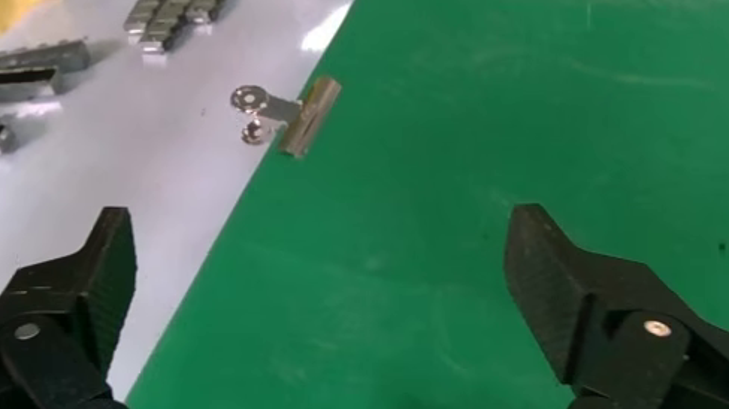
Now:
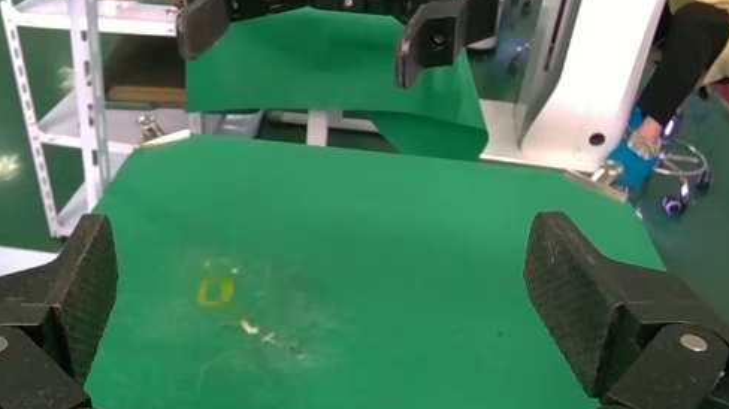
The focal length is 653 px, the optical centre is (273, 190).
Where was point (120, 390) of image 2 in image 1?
[495, 26]
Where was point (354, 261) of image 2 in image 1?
out of view
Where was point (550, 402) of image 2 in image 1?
out of view
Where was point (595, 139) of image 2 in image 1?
out of view
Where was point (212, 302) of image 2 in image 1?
out of view
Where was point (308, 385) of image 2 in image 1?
[726, 18]
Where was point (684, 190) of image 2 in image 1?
out of view
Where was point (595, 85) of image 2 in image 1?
out of view
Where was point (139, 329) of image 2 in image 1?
out of view
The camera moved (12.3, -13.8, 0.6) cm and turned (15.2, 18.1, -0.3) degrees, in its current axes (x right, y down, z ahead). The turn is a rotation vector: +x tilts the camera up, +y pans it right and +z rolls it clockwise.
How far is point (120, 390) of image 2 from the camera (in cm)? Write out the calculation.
In image 1: (495, 26)
Lens distortion: small
With the camera's turn undone = (495, 26) rotated by (-15.2, -18.1, 0.3) degrees = (277, 208)
Parallax in y = 208 - 390 = -182 px
Pixels from centre = 208 - 190 = 18 px
Depth = (focal length * move down - pixels from centre * move ahead) / parallax = (653 * (-13.8) - 18 * 0.6) / (-182) = (-9011.4 - 10.8) / (-182) = -9022.2 / (-182) = 49.6 cm
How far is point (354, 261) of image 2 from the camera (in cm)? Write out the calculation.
In image 1: out of view, so can't triangulate
Depth ~ 63.5 cm
